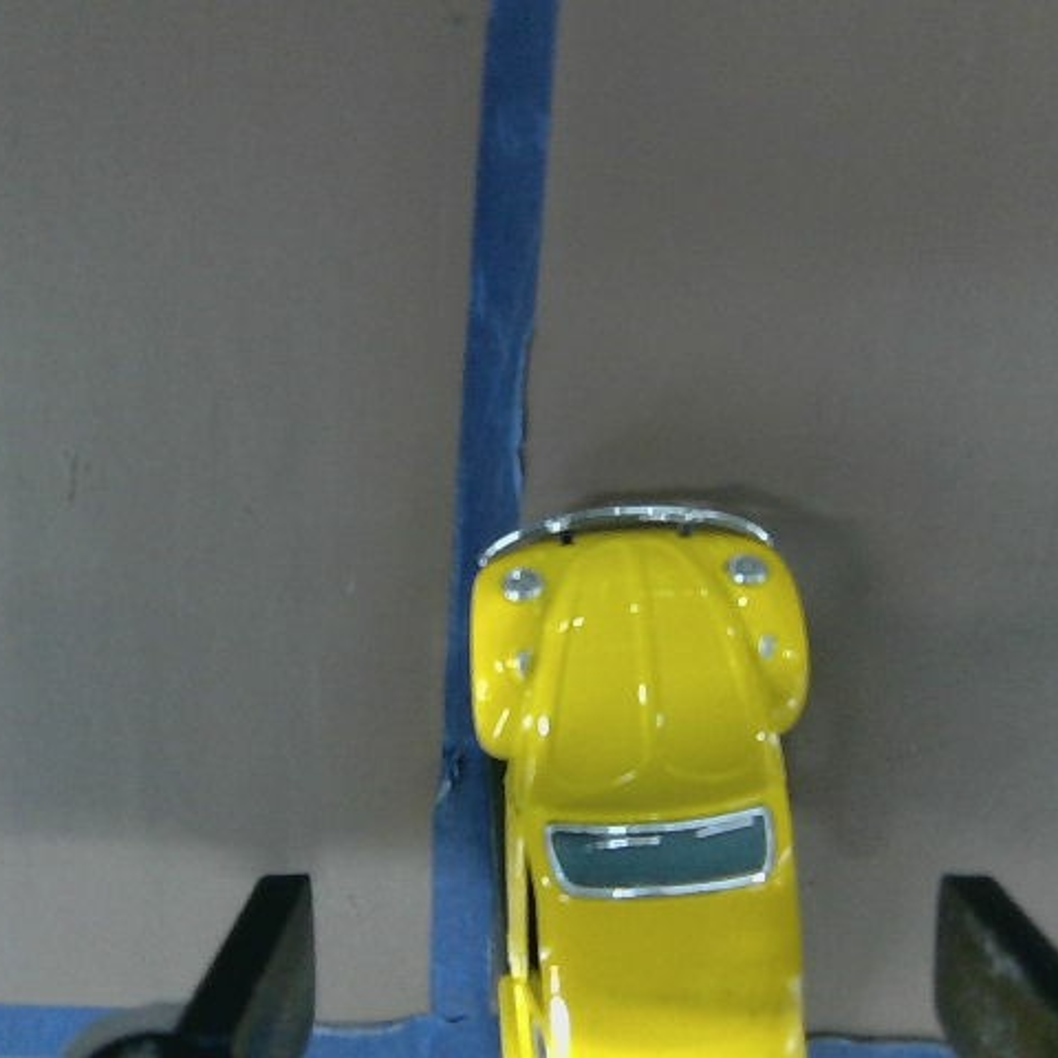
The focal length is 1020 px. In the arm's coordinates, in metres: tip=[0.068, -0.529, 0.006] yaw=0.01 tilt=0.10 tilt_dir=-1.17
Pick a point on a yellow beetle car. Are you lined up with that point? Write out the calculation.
Yellow beetle car: pixel (638, 638)
Where the gripper would land: (618, 898)
Gap right in the picture ≈ 0.000 m
Gap up in the picture ≈ 0.048 m
Picture right, in the arm's axes = (cos(yaw), sin(yaw)) = (cos(0.01), sin(0.01)) = (1.000, 0.010)
Picture up, in the arm's axes = (-sin(yaw), cos(yaw)) = (-0.010, 1.000)
Move = gap right × picture right + gap up × picture up = 0.000 × (1.000, 0.010) + 0.048 × (-0.010, 1.000) = (0.000, 0.048) m
Target = tip + move = (0.068, -0.529) + (0.000, 0.048) = (0.068, -0.481) m
Length of the move = √(0.000² + 0.048²) = 0.048 m
Lined up (within 0.02 m)? 0.048 ≥ 0.02, so no
